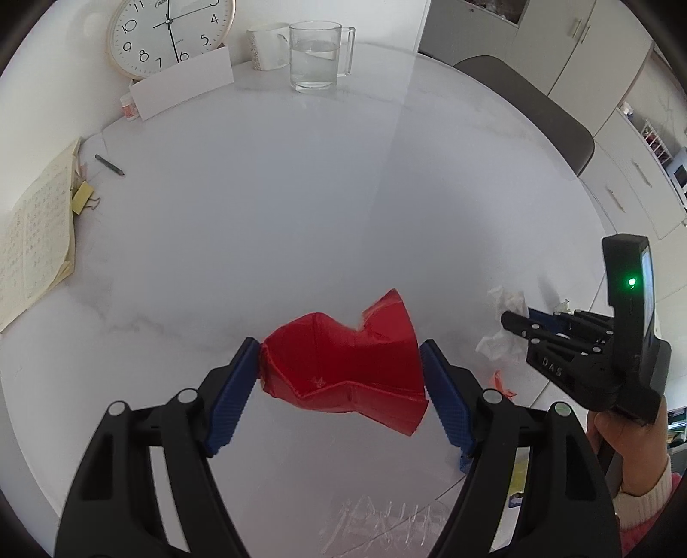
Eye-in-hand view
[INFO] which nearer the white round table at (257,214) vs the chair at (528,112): The white round table.
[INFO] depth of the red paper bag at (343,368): 4.2 inches.
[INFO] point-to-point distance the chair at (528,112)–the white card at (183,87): 30.7 inches.
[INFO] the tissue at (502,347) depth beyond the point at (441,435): 1.2 inches.
